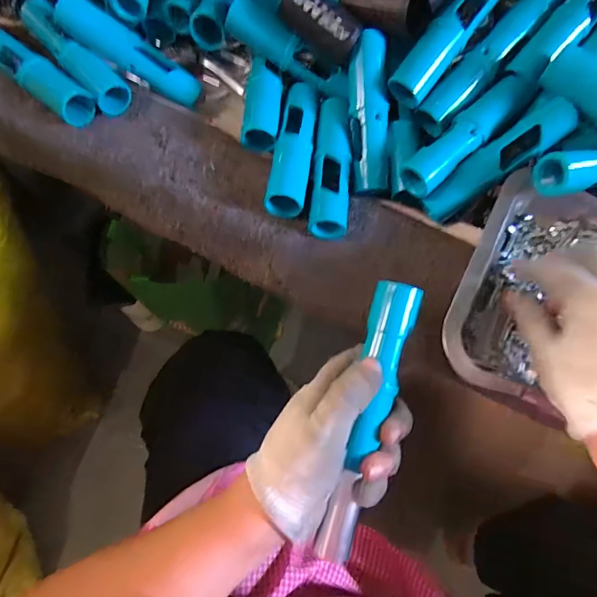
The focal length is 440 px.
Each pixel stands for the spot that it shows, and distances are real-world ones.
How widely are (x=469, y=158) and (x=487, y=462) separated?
763 mm

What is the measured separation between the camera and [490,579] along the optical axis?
2.121 ft

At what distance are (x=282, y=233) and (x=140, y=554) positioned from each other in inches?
9.42

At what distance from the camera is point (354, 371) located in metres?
0.25

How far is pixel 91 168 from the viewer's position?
0.38m

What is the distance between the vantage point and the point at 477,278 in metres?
0.30

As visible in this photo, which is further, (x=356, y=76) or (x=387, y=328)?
(x=356, y=76)

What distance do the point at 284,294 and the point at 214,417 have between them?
0.23 metres

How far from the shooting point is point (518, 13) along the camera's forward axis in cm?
34.2

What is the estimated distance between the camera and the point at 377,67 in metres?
0.35

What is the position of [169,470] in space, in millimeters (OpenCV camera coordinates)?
(-140, 187, 473)

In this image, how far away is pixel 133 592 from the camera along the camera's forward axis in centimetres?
25.7

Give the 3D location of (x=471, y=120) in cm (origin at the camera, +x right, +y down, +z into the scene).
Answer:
(13.1, -13.5, 33.2)

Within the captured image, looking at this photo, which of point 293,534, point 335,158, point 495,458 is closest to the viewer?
point 293,534

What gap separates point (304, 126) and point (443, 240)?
0.477 feet

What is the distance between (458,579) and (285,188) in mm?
755

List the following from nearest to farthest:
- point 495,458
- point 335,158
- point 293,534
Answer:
1. point 293,534
2. point 335,158
3. point 495,458

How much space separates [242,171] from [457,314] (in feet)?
0.69

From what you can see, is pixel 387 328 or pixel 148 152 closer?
pixel 387 328

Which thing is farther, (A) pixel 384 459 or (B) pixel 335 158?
(B) pixel 335 158

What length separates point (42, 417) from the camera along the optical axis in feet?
2.50

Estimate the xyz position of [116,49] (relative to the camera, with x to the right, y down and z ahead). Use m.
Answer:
(-0.156, -0.214, 0.386)

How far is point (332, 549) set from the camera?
0.878 ft
